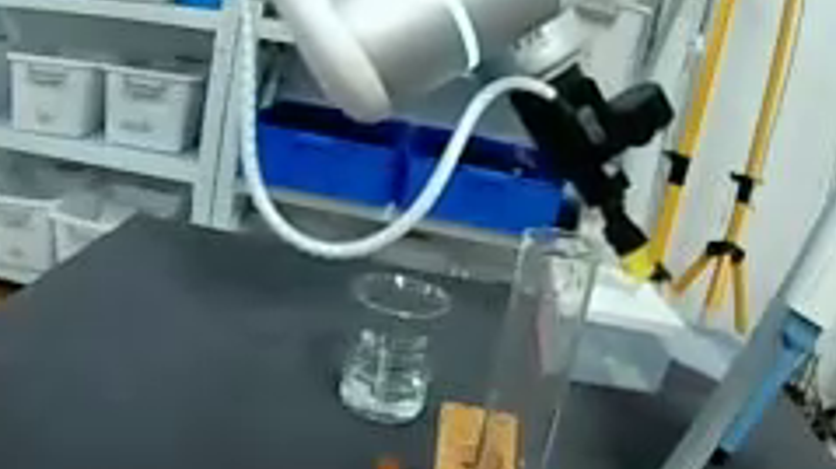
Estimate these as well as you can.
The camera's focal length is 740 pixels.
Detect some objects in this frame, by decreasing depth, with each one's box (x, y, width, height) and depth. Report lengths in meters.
- white plastic storage bin: [105, 63, 101, 91]; 1.953 m
- white plastic storage bin: [10, 52, 95, 84]; 1.924 m
- blue plastic bin: [259, 102, 147, 104]; 1.854 m
- blue plastic bin: [399, 126, 168, 108]; 1.835 m
- clear glass beaker: [339, 270, 112, 157]; 0.465 m

